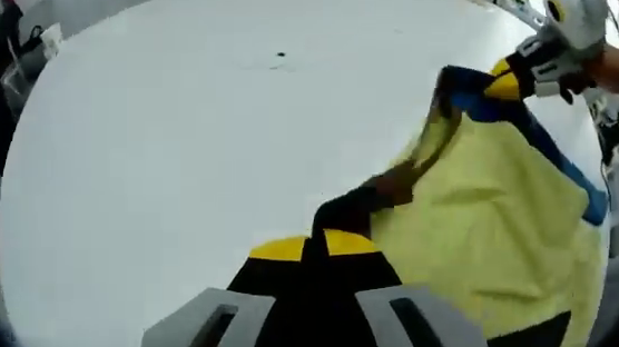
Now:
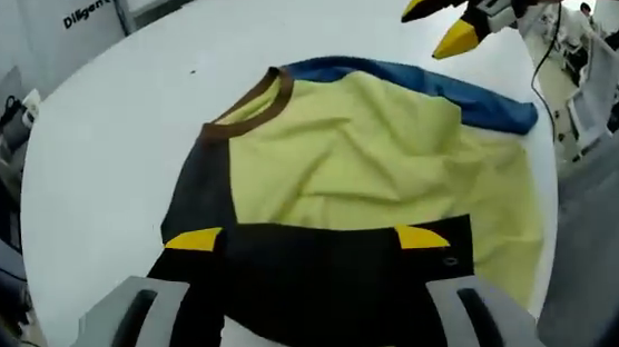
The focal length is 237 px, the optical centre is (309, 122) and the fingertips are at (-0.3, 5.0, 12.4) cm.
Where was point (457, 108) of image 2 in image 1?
[586, 197]
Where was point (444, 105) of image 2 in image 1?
[578, 191]
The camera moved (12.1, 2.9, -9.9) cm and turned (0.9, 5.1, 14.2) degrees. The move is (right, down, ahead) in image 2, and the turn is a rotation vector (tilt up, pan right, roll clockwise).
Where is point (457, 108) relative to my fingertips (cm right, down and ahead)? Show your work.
Same point in image 1: (586, 197)
Lens distortion: too large to triangulate
Depth by eye ≈ 21.1 cm
Right of the camera ≈ 15.2 cm
Down from the camera ≈ -1.5 cm
Offset = (right, down, depth) - fingertips = (15.2, -1.5, 21.1) - (-0.3, 5.0, 12.4) = (15.5, -6.5, 8.7) cm
Would closing now pinch that exact spot? no
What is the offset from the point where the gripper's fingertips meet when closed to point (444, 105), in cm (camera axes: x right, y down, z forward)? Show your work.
Same point in image 1: (578, 191)
Lens distortion: too large to triangulate
Depth by eye ≈ 20.9 cm
Right of the camera ≈ 13.5 cm
Down from the camera ≈ -1.8 cm
Offset = (right, down, depth) - fingertips = (13.5, -1.8, 20.9) - (-0.3, 5.0, 12.4) = (13.8, -6.8, 8.5) cm
Would closing now pinch that exact spot? no
